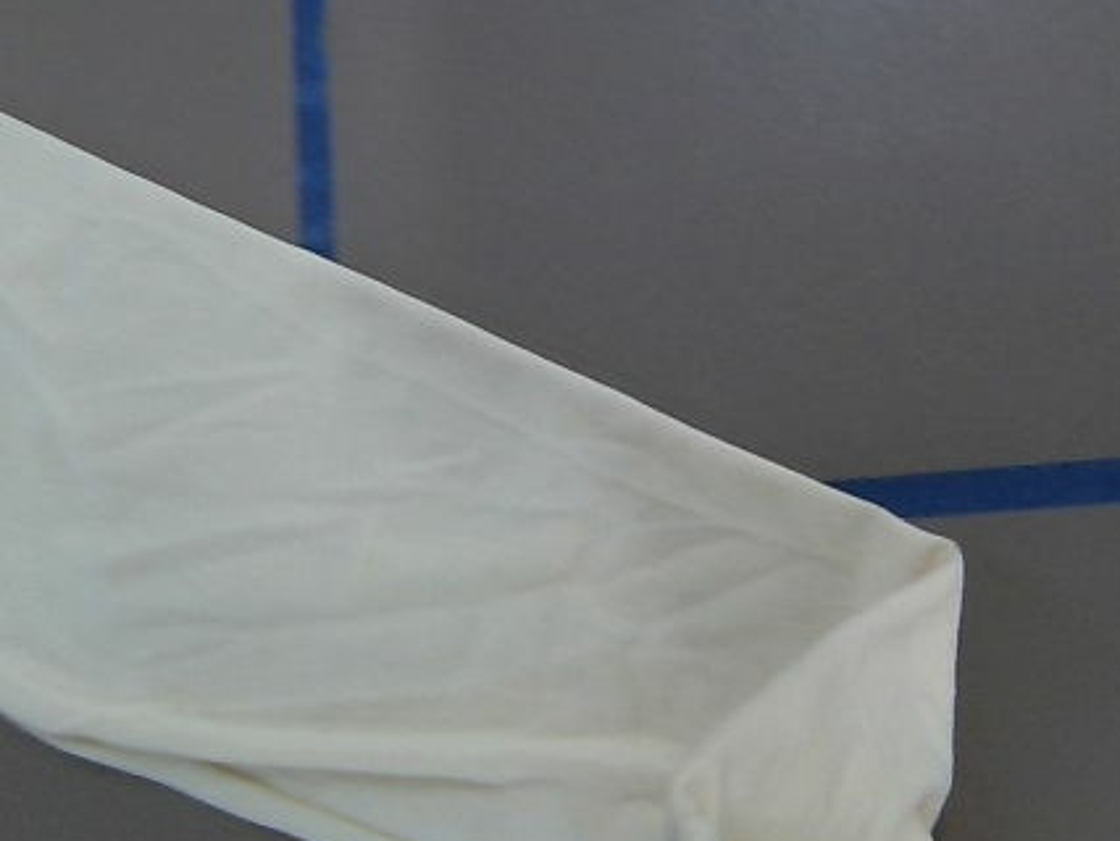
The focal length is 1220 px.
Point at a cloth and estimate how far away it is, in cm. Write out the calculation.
Location: (306, 555)
Endpoints: (189, 792), (415, 300)
Span in the image = √((415 − 189)² + (792 − 300)²) = 541 px
True span ≈ 13.3 cm
Depth = focal length × true span ÷ span in the image = 1220 × 13.3 ÷ 541 = 30.0 cm
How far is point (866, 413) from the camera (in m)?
0.292
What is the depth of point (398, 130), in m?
0.326
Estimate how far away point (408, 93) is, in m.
0.327
